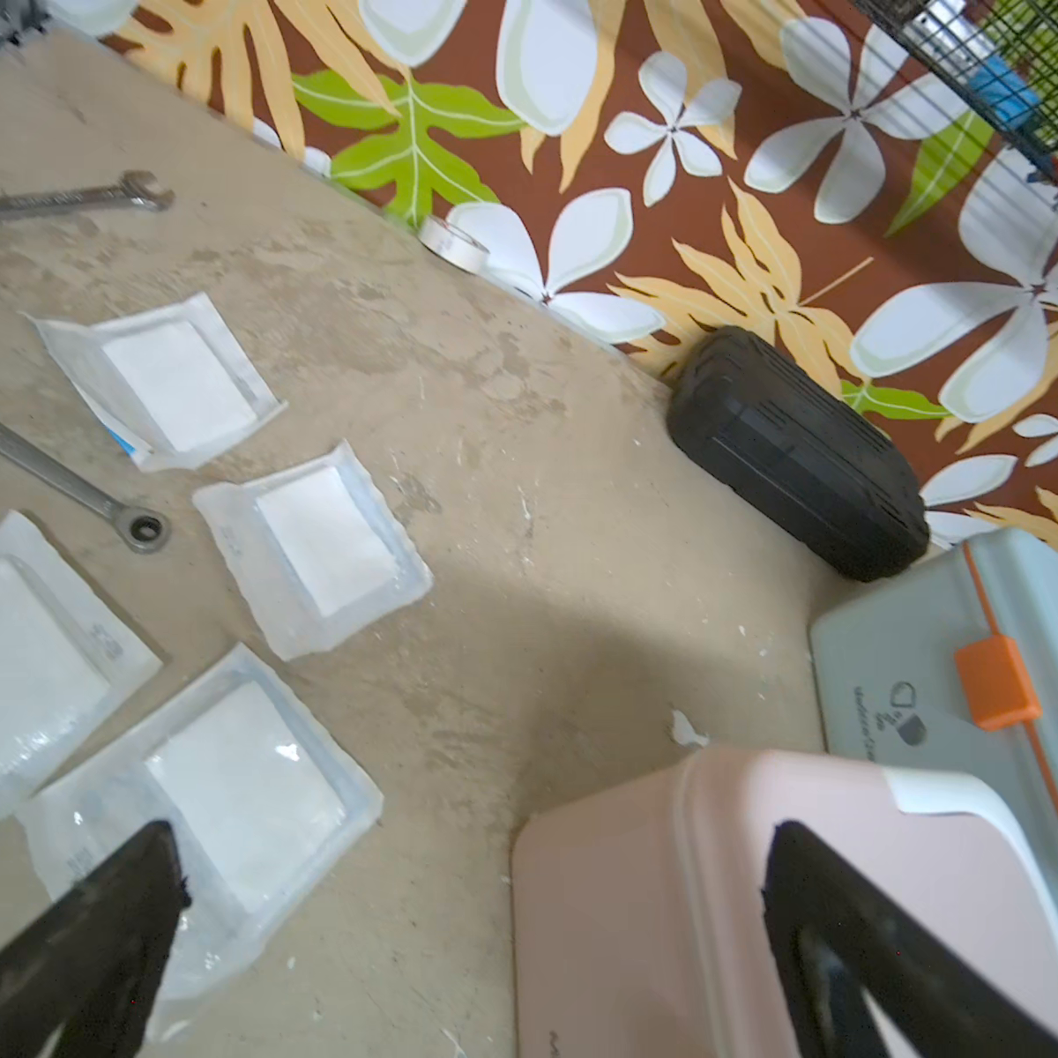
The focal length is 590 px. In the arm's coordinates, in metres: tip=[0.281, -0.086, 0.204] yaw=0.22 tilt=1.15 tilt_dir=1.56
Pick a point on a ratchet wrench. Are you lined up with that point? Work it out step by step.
Ratchet wrench: pixel (26, 454)
Where the gripper would land if it went straight down: (256, 931)
Gap right in the image ~ -0.142 m
Gap up in the image ~ 0.175 m
Image right, in the arm's axes = (cos(yaw), sin(yaw)) = (cos(0.22), sin(0.22)) = (0.976, 0.218)
Image up, in the arm's axes = (-sin(yaw), cos(yaw)) = (-0.218, 0.976)
Move = gap right * image right + gap up * image up = -0.142 * (0.976, 0.218) + 0.175 * (-0.218, 0.976) = (-0.177, 0.140) m
Target = tip + move = (0.281, -0.086) + (-0.177, 0.140) = (0.104, 0.054) m
Distance to move = sqrt((-0.177)**2 + 0.140**2) = 0.226 m
Lined up (within 0.02 m)? 0.226 >= 0.02, so no
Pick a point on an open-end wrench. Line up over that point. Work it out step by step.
Open-end wrench: pixel (26, 203)
Where the gripper would land if it went straight down: (256, 931)
Gap right in the image ~ -0.201 m
Gap up in the image ~ 0.333 m
Image right, in the arm's axes = (cos(yaw), sin(yaw)) = (cos(0.22), sin(0.22)) = (0.976, 0.218)
Image up, in the arm's axes = (-sin(yaw), cos(yaw)) = (-0.218, 0.976)
Move = gap right * image right + gap up * image up = -0.201 * (0.976, 0.218) + 0.333 * (-0.218, 0.976) = (-0.269, 0.281) m
Target = tip + move = (0.281, -0.086) + (-0.269, 0.281) = (0.012, 0.195) m
Distance to move = sqrt((-0.269)**2 + 0.281**2) = 0.389 m
Lined up before moving (within 0.02 m)? 0.389 >= 0.02, so no
